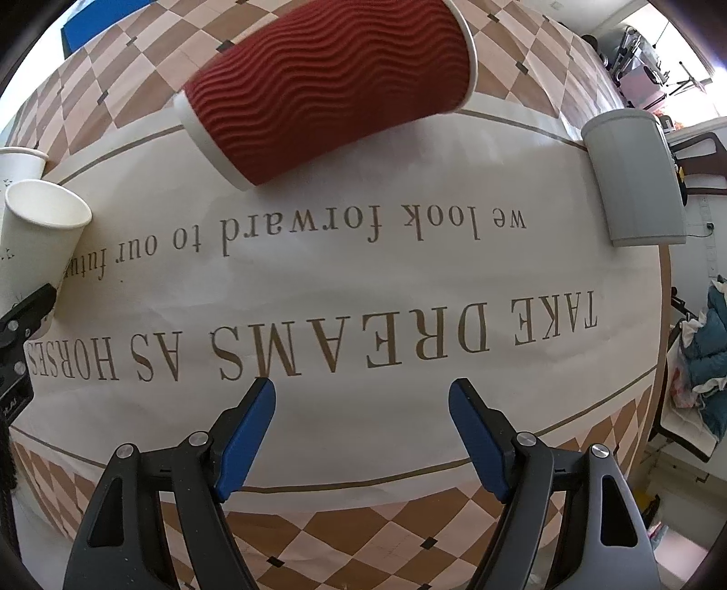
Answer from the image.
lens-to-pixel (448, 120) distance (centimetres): 13.8
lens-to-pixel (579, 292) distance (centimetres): 15.8
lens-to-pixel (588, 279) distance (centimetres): 15.9
